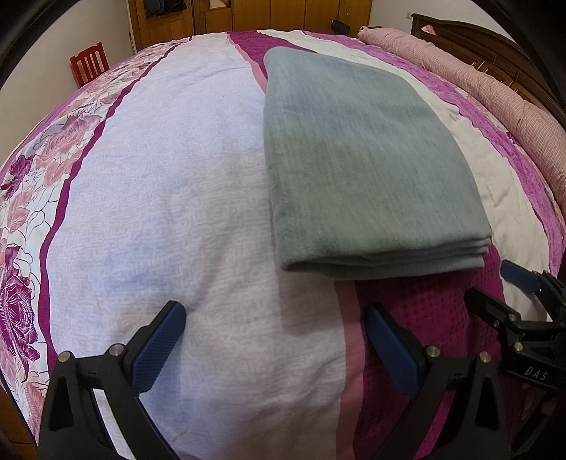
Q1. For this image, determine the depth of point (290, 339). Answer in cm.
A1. 9.1

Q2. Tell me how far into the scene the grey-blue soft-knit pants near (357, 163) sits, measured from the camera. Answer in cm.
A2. 9.2

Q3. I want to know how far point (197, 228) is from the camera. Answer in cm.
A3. 11.0

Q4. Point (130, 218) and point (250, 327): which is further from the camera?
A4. point (130, 218)

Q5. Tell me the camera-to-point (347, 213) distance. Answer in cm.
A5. 7.6

